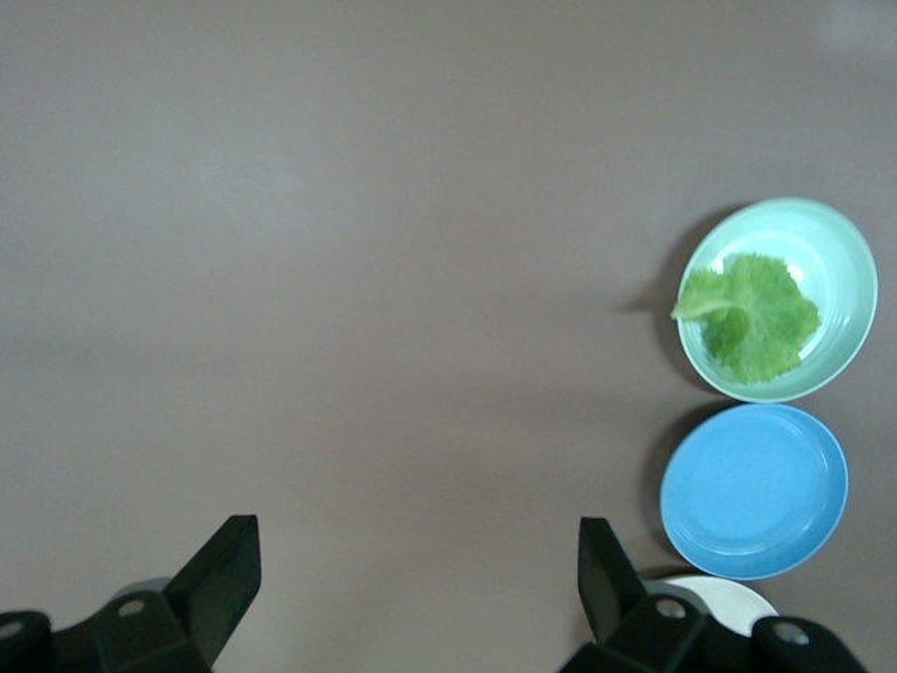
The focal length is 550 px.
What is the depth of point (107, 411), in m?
0.557
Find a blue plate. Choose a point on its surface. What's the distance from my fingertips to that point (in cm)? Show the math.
Where the fingertips would meet: pixel (418, 548), depth ≈ 16.4 cm
Blue plate: pixel (754, 483), depth ≈ 58.2 cm
Ahead = object depth - fingertip depth = 58.2 - 16.4 = 41.8 cm
Right of the fingertips ≈ 33.6 cm
Down from the fingertips ≈ 8.9 cm
Straight-line distance = √(ahead² + right² + down²) = √(41.8² + 33.6² + 8.9²) = 54.4 cm
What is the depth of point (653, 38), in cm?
50.5
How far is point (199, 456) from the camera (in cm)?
56.9
